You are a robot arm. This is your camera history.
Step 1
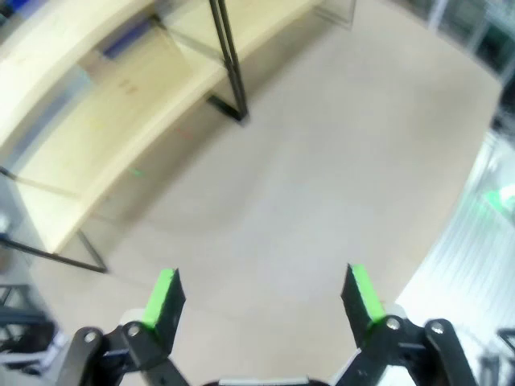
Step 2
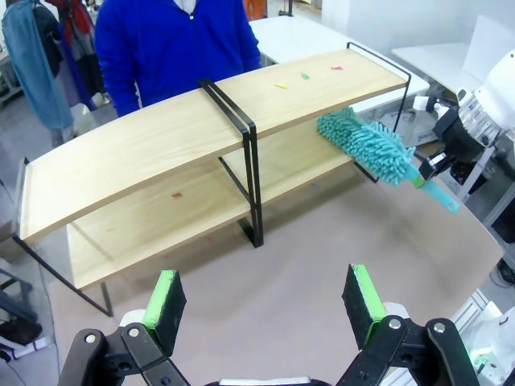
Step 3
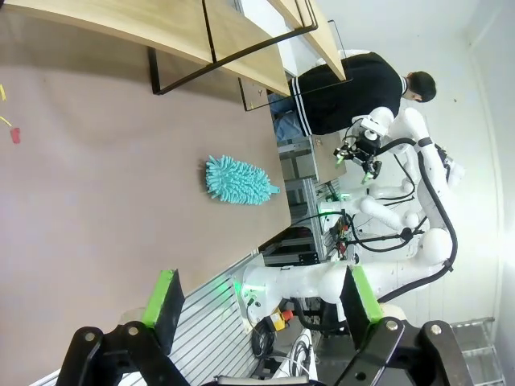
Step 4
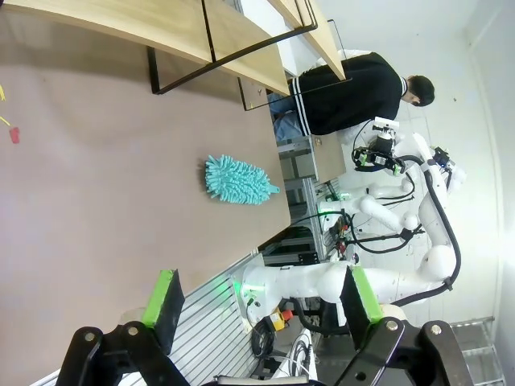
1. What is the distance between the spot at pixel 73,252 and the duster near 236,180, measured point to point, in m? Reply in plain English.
About 0.470 meters.
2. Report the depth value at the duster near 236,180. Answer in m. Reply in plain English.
About 0.769 meters.
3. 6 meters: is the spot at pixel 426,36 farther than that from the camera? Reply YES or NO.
NO
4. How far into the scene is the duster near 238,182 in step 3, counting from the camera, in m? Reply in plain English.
0.774 meters.
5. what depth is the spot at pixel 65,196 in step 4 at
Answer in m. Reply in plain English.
About 0.380 meters from the camera.
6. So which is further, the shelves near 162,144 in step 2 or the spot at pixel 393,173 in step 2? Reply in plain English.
I think the spot at pixel 393,173 in step 2.
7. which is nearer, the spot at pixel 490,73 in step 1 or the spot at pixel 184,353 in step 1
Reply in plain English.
That would be the spot at pixel 184,353 in step 1.
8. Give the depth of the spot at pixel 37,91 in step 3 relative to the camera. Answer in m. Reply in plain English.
It's 0.341 meters away.
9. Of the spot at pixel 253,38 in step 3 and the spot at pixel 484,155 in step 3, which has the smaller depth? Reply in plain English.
Going with the spot at pixel 253,38 in step 3.
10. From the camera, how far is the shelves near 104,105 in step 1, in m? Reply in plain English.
Looks like 0.425 meters.
